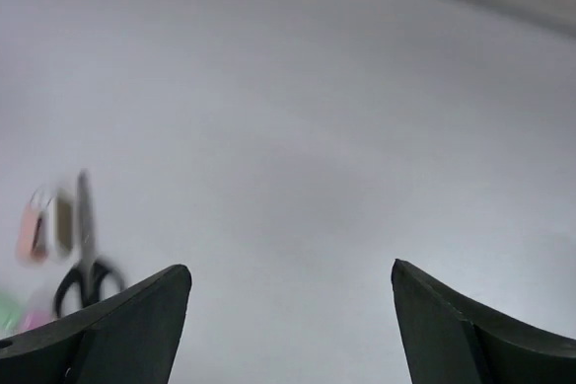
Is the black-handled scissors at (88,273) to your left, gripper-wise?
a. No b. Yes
b. Yes

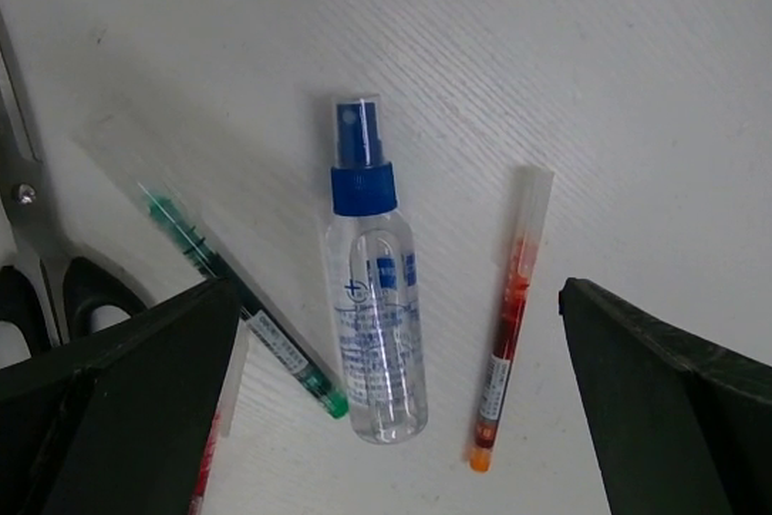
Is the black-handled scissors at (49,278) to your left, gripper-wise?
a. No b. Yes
b. Yes

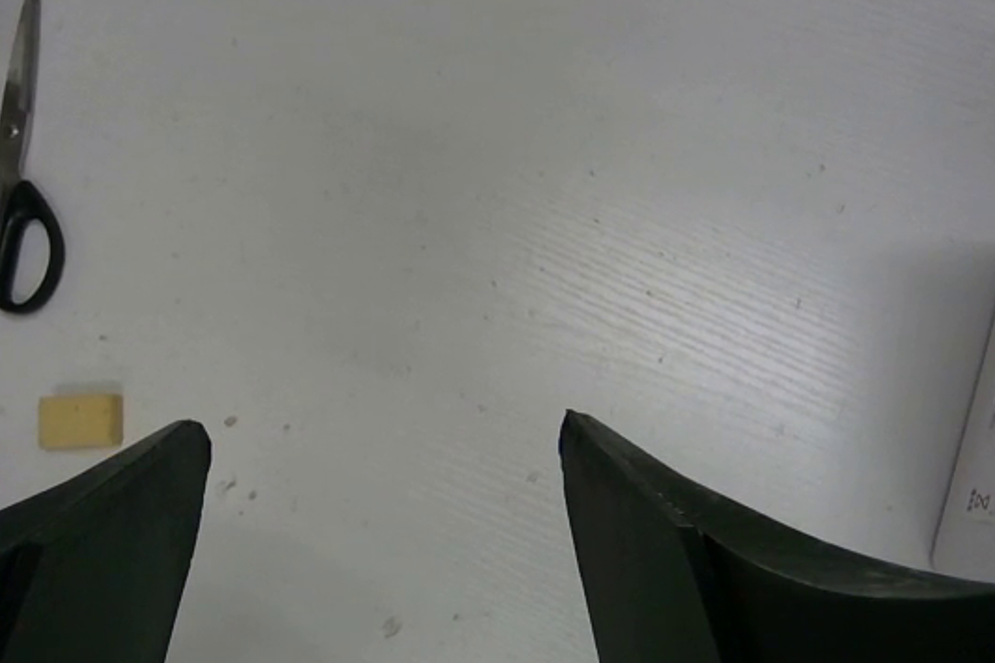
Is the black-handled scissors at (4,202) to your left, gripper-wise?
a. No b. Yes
b. Yes

